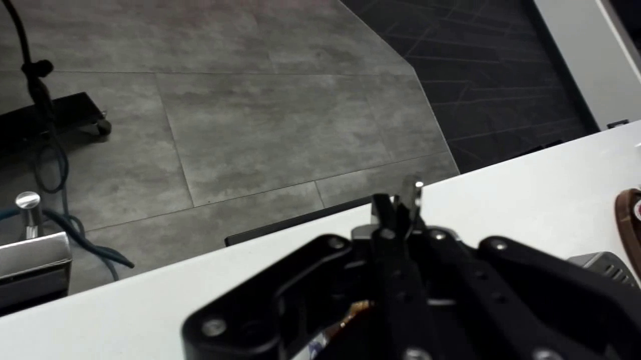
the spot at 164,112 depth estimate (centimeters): 113.8
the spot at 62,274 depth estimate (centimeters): 22.0
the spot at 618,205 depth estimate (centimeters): 59.4
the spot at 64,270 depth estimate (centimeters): 22.1
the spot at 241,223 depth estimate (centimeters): 115.8
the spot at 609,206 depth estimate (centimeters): 58.5
